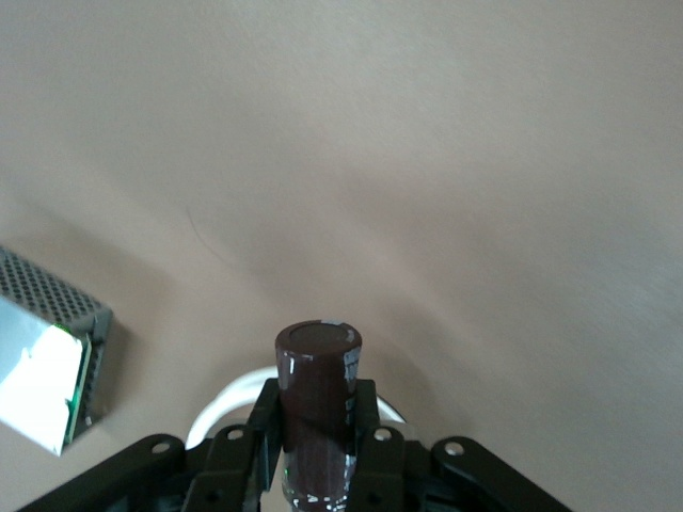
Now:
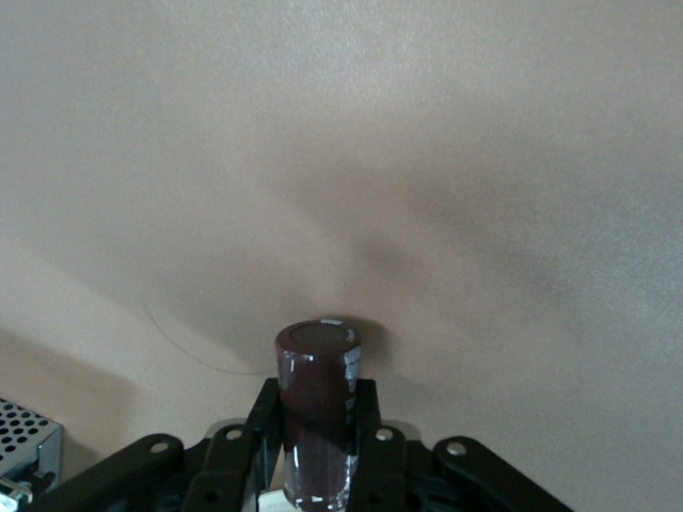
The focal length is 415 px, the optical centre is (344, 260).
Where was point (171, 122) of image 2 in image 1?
[227, 82]
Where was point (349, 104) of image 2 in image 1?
[346, 79]
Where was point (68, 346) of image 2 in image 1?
[127, 243]
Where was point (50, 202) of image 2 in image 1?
[133, 133]
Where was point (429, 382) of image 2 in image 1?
[384, 283]
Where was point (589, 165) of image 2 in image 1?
[496, 132]
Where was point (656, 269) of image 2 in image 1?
[538, 207]
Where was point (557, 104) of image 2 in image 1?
[477, 90]
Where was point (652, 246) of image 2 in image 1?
[535, 190]
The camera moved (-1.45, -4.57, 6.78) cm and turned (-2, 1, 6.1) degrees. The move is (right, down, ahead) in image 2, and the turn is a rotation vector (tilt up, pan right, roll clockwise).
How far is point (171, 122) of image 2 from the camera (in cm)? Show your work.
In image 1: (227, 82)
Lens distortion: small
Corrected for the turn = (227, 82) rotated by (2, -1, -6.1) degrees = (198, 78)
Parallax in y = 78 − 122 = -44 px
Pixels from centre = 78 − 260 = -182 px
Depth = (focal length × move down − pixels from centre × move ahead) / parallax = (415 × (-4.57) − (-182) × 6.78) / (-44) = (-1896.55 − (-1233.96)) / (-44) = -662.59 / (-44) = 15.1 cm
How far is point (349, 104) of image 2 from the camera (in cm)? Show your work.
In image 1: (346, 79)
Lens distortion: small
Corrected for the turn = (346, 79) rotated by (2, -1, -6.1) degrees = (318, 63)
Parallax in y = 63 − 104 = -41 px
Pixels from centre = 63 − 260 = -197 px
Depth = (focal length × move down − pixels from centre × move ahead) / parallax = (415 × (-4.57) − (-197) × 6.78) / (-41) = (-1896.55 − (-1335.66)) / (-41) = -560.89 / (-41) = 13.7 cm
